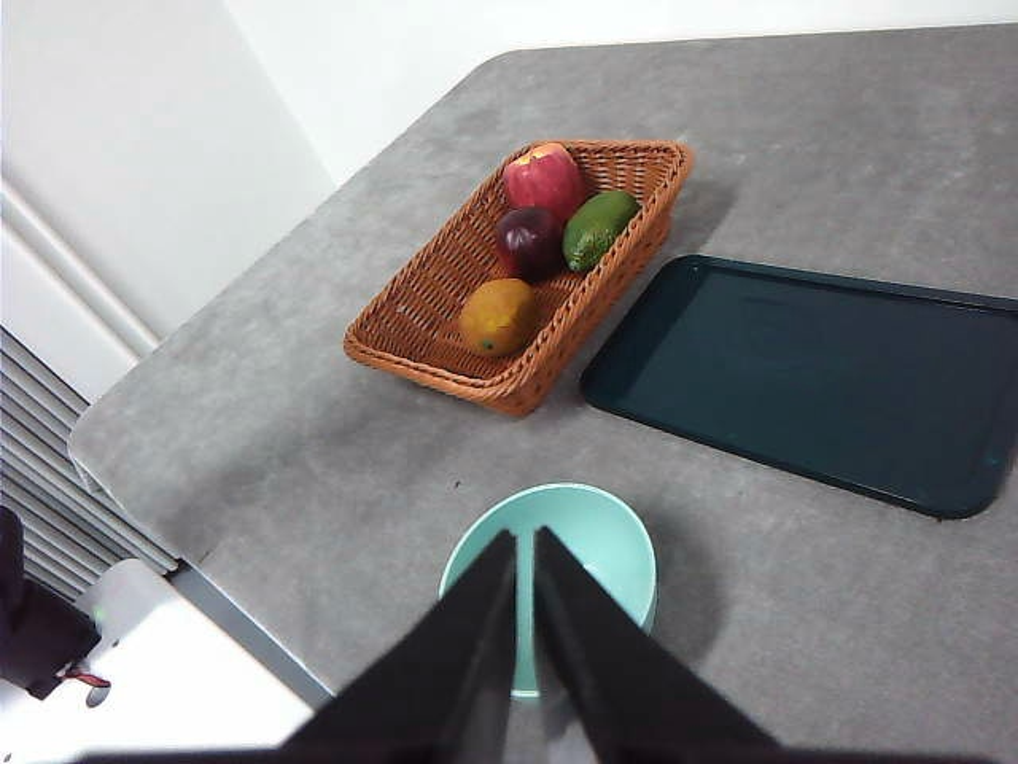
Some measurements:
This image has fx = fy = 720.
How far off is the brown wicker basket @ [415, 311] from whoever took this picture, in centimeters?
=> Approx. 61.9 centimeters.
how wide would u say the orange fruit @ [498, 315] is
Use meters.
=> Approx. 0.059 meters.
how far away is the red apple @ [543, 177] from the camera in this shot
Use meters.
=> Approx. 0.623 meters.
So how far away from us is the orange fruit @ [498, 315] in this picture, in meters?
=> Approx. 0.545 meters.
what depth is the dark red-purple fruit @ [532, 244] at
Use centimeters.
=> Approx. 58.9 centimeters.
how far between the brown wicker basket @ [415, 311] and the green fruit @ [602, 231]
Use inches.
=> Approx. 6.8 inches.
